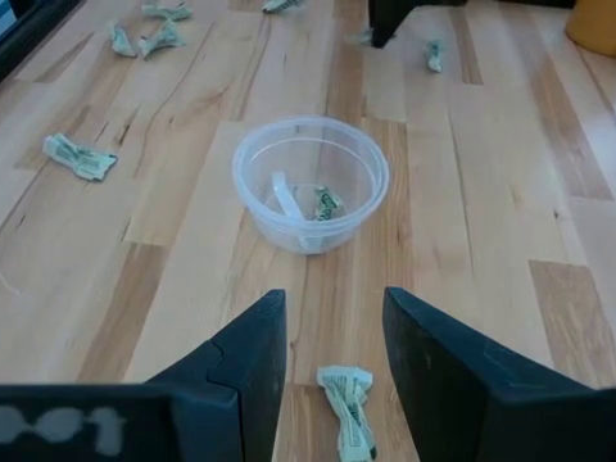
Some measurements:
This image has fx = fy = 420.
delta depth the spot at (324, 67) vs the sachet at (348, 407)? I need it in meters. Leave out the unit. 0.22
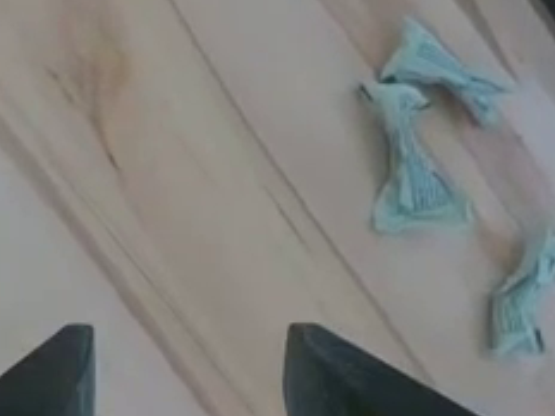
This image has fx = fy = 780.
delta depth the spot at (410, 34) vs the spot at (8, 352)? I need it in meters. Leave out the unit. 0.10
